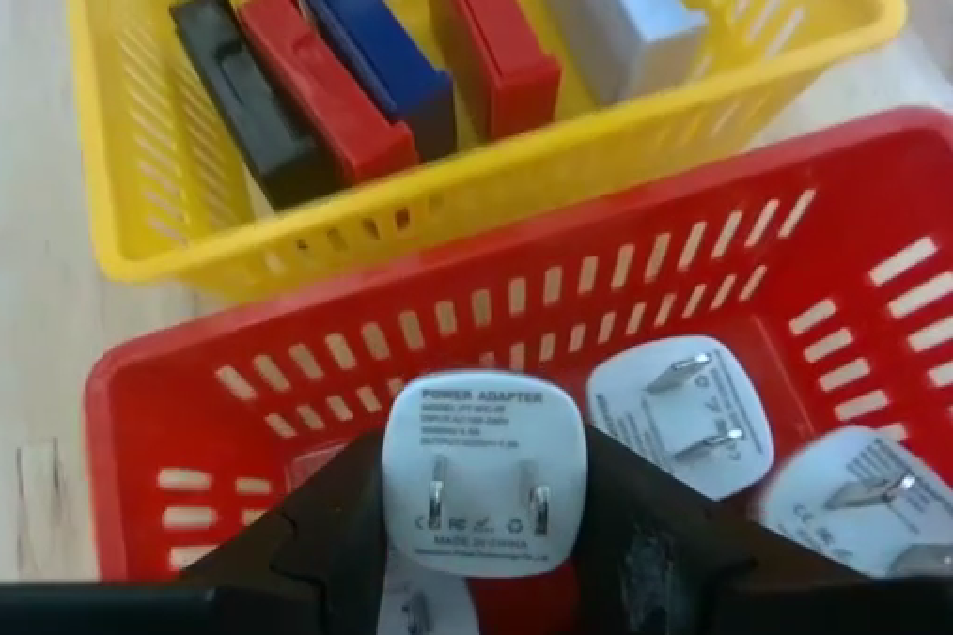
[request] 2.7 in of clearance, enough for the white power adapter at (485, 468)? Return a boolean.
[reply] true
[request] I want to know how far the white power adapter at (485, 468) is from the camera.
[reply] Looks like 3.5 in.
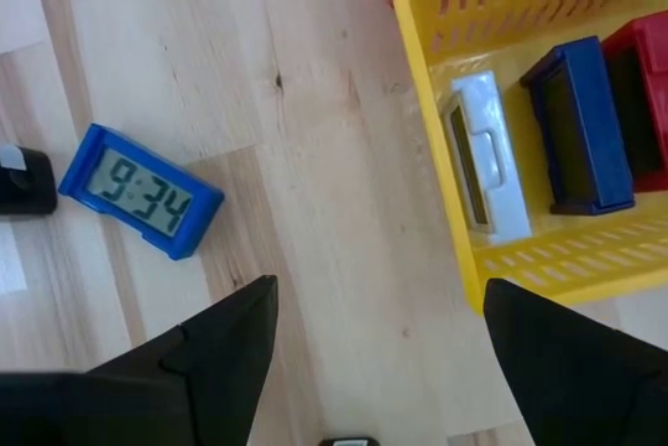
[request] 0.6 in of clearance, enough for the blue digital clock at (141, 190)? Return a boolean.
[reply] false
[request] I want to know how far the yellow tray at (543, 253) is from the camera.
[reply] Looks like 6.4 in.
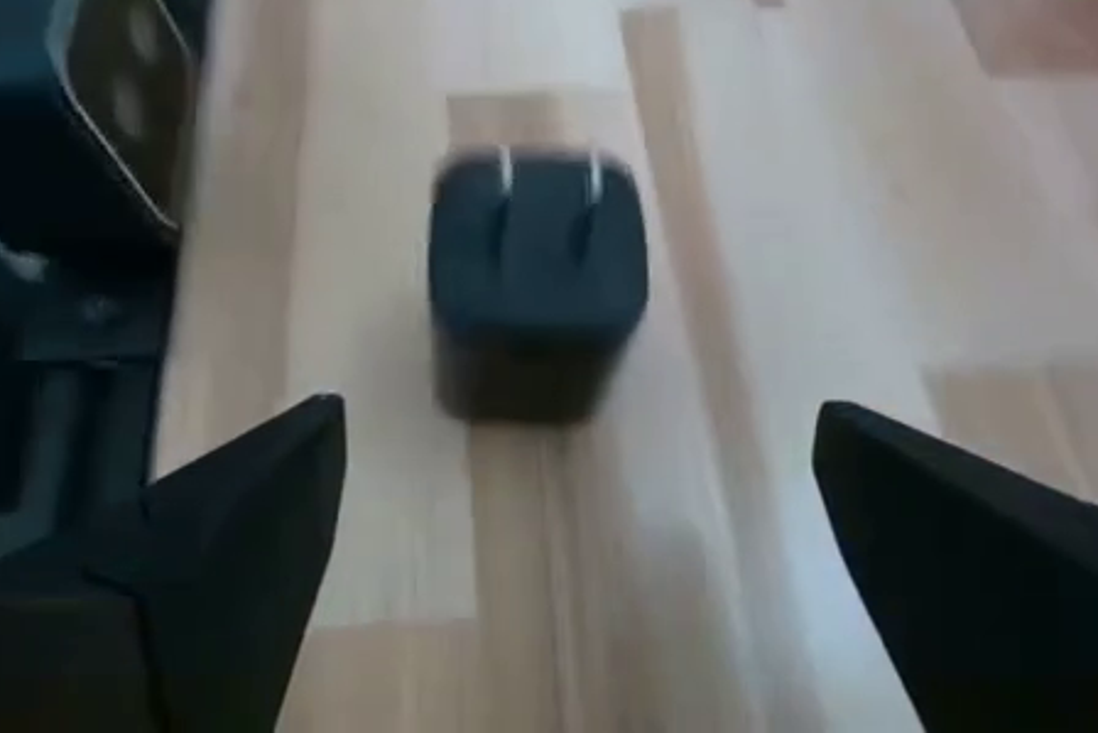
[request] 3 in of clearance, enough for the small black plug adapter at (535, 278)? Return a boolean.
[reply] true
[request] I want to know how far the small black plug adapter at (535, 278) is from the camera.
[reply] Looks like 4.5 in.
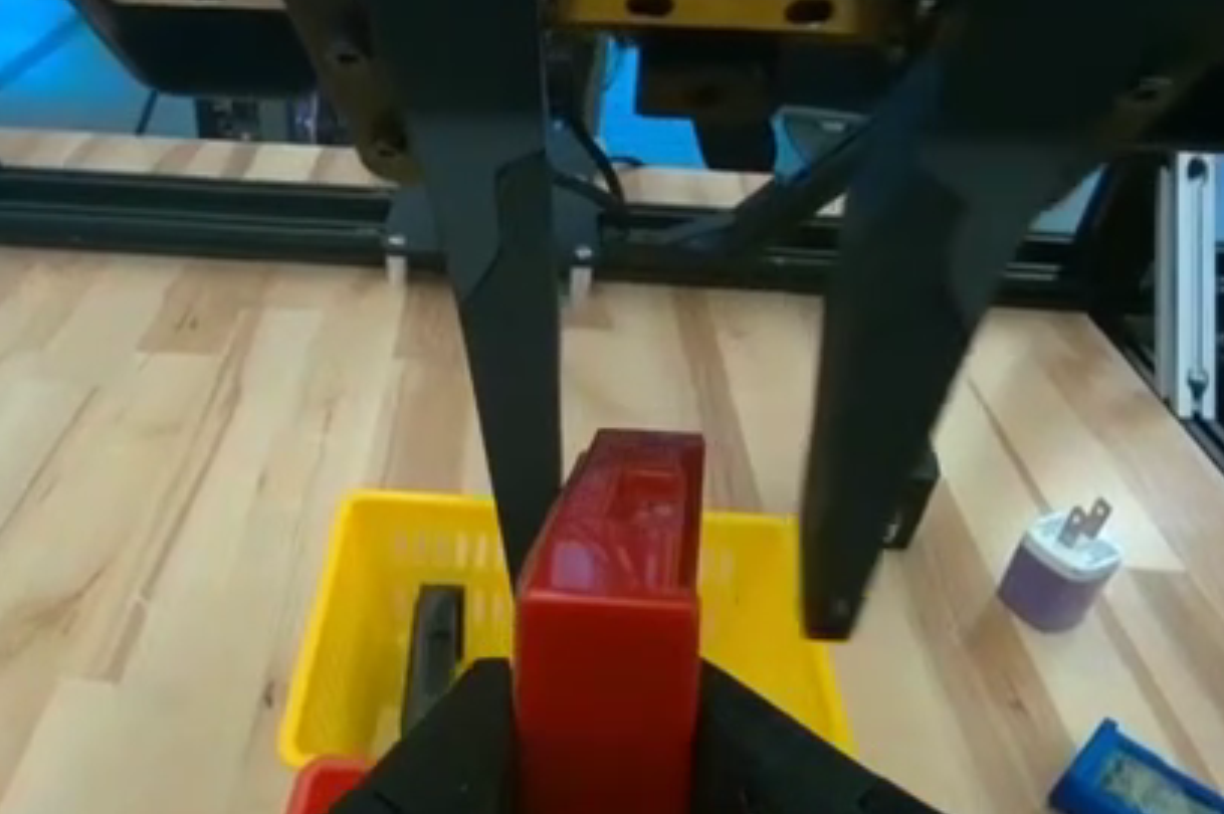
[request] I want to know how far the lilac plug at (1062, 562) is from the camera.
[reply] Looks like 14.3 in.
